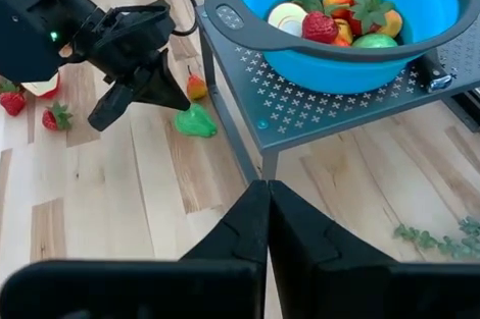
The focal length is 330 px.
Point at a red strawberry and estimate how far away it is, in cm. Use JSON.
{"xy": [319, 23], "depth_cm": 28.5}
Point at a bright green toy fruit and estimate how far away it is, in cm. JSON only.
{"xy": [373, 40], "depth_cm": 30.1}
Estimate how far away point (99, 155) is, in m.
0.441
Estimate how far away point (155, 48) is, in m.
0.368
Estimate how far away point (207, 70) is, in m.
0.482
